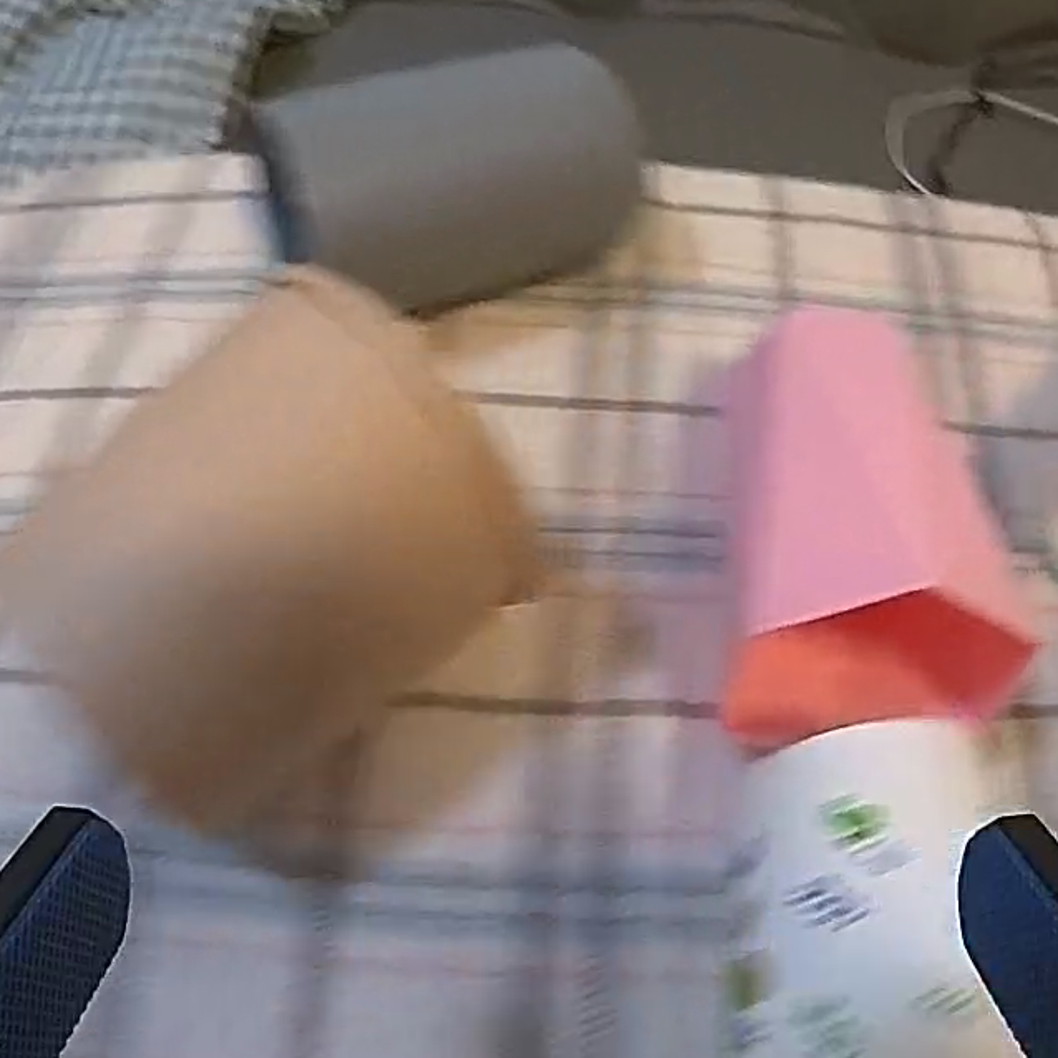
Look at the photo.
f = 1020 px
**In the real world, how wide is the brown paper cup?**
8.2 centimeters

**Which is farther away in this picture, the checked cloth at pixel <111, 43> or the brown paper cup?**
The checked cloth

